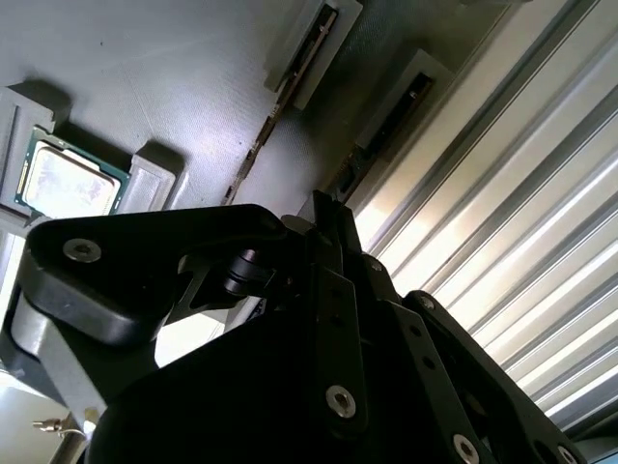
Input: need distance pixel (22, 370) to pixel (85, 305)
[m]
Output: 0.026 m
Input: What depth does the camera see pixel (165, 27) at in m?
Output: 0.134 m
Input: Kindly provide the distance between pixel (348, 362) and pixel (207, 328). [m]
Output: 0.159 m
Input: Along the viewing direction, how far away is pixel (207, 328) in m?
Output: 0.214 m
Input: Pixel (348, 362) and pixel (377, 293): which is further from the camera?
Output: pixel (377, 293)
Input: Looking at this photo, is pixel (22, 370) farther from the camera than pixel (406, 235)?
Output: no
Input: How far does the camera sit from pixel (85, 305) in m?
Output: 0.067 m
